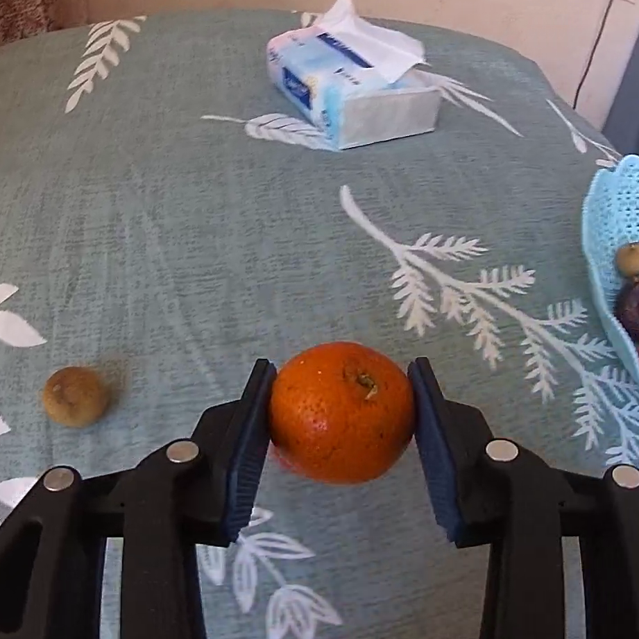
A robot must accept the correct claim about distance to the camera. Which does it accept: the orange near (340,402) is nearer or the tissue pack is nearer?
the orange is nearer
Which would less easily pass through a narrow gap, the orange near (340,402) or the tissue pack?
the tissue pack
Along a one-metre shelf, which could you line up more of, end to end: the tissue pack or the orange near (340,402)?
the orange
